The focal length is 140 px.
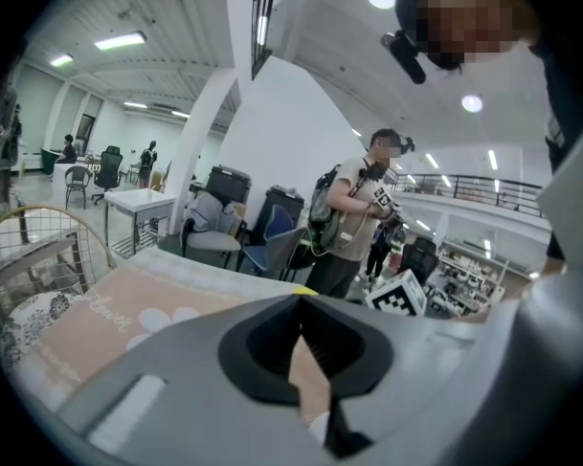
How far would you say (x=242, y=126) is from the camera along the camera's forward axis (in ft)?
7.121

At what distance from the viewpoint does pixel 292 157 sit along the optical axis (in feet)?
8.350

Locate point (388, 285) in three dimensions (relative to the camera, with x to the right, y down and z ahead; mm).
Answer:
(137, 77, 178)

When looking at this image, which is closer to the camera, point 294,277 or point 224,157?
point 294,277

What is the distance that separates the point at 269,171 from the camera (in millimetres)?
2541

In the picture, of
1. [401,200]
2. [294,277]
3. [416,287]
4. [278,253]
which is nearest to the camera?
[416,287]

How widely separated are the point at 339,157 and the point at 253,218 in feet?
7.296

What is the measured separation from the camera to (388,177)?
538.2 cm

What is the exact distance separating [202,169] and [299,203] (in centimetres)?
424.5

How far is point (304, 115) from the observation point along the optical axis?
2.312 metres

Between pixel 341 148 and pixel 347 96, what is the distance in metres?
4.584

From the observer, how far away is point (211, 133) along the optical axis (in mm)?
3959

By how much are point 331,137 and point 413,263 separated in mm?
2747

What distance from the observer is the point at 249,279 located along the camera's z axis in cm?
49.9

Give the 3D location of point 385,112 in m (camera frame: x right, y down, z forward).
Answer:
(4.023, -5.134, 4.270)

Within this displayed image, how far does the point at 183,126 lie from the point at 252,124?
11.737 ft

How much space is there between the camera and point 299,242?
102.8 cm

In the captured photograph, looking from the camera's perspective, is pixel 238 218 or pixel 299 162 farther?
pixel 299 162

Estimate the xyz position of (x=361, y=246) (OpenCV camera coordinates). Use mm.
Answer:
(421, 85, 818)

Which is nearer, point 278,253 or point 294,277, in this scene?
point 278,253

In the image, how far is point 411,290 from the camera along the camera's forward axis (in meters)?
0.158

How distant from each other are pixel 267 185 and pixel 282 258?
196.1 centimetres

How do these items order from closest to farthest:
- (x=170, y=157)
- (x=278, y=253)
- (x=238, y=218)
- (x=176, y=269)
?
(x=176, y=269) → (x=278, y=253) → (x=238, y=218) → (x=170, y=157)
